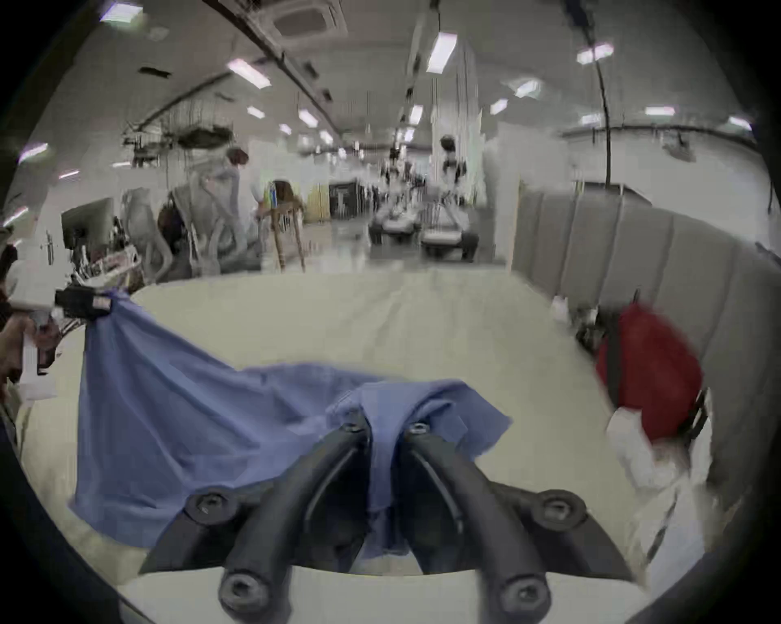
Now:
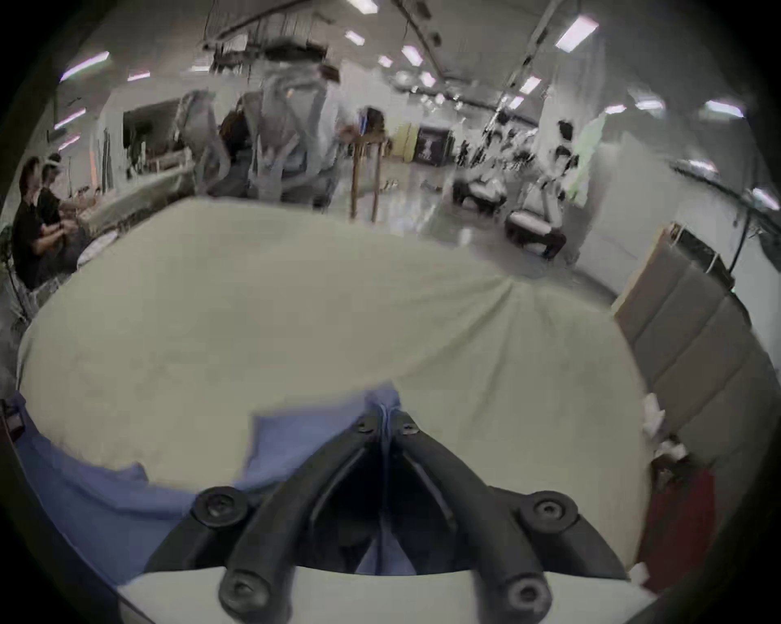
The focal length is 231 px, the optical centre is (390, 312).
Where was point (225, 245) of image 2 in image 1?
[190, 309]
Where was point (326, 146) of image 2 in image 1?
[248, 223]
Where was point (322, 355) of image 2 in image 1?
[267, 343]
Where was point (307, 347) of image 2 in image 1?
[258, 343]
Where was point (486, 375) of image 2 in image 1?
[376, 329]
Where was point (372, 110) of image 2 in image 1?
[280, 182]
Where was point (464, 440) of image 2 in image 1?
[362, 361]
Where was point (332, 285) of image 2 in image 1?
[269, 311]
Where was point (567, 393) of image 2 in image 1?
[449, 324]
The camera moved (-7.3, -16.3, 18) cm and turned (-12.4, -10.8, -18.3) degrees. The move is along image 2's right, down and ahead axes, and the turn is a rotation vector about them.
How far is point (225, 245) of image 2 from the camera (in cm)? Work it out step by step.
Same point in image 1: (190, 309)
Lens distortion: too large to triangulate
Estimated depth ≈ 47.9 cm
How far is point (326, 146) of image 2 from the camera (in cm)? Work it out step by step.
Same point in image 1: (248, 223)
Lens distortion: too large to triangulate
Estimated depth ≈ 103.0 cm
